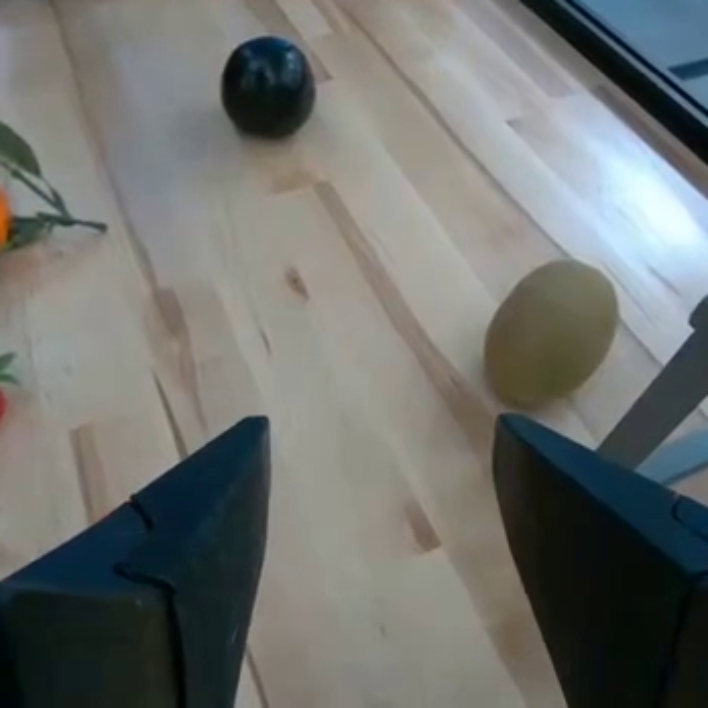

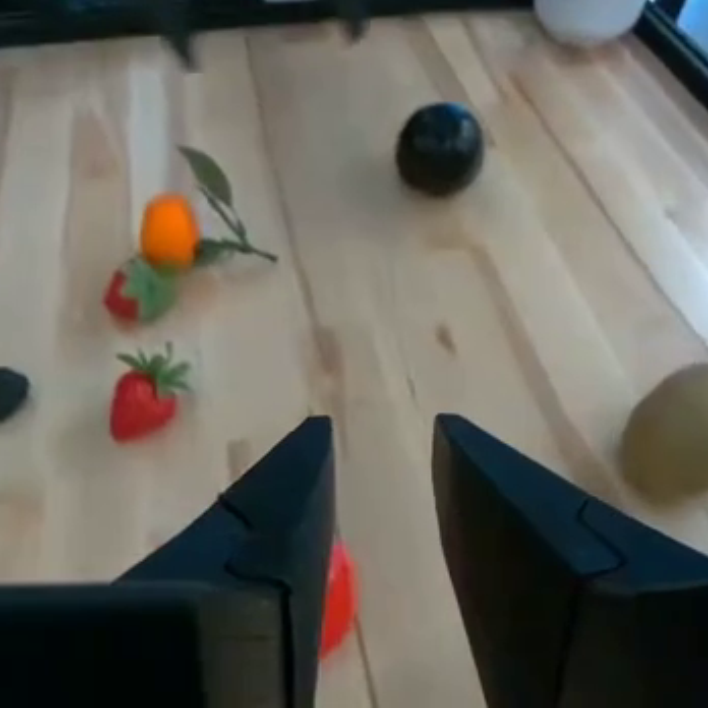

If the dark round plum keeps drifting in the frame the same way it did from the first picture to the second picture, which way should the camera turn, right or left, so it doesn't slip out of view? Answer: right
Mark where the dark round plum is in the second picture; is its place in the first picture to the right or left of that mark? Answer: left
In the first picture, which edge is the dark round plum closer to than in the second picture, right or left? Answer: left
